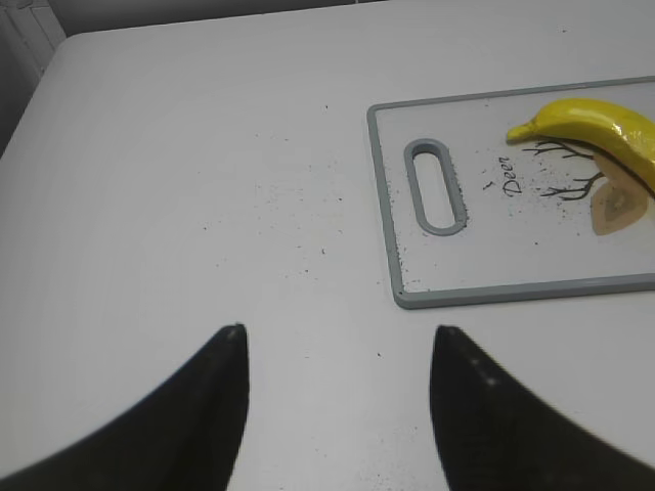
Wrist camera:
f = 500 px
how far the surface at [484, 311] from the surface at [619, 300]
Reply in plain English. I get 94 millimeters.
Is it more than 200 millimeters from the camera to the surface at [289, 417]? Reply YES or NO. YES
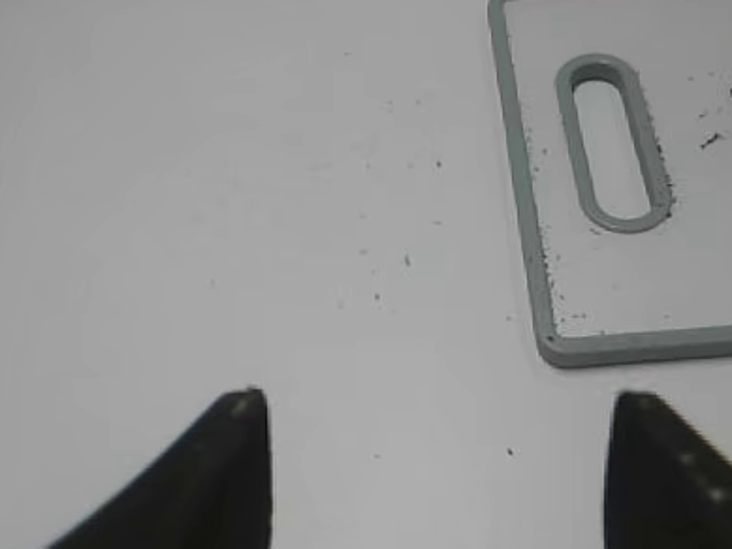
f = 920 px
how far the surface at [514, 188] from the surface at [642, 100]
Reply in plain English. I get 79 millimeters.
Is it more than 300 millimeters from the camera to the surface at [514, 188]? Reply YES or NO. YES
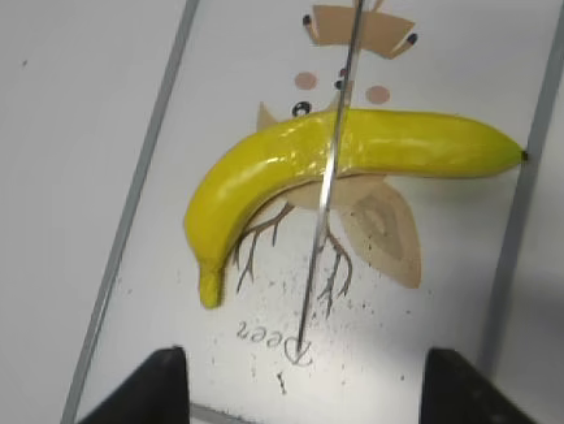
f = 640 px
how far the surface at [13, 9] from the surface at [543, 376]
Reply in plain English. I get 389 millimeters.
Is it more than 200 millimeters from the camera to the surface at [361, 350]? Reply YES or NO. YES
